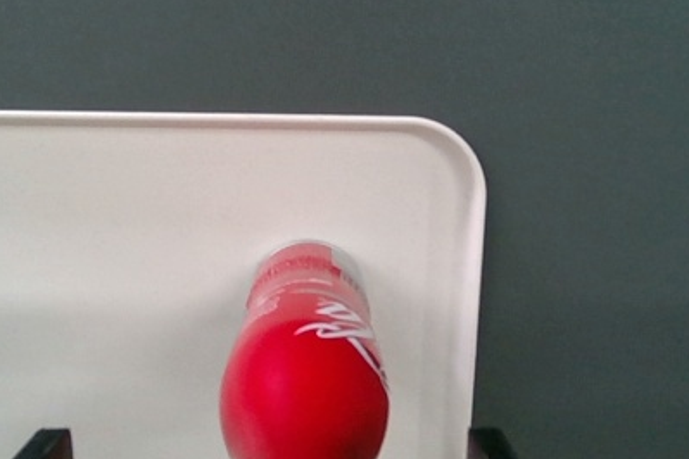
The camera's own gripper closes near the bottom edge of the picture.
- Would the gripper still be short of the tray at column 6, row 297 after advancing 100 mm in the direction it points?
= yes
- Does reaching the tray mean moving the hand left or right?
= left
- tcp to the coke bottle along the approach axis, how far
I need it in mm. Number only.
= 6
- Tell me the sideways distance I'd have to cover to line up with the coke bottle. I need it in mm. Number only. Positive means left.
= -9
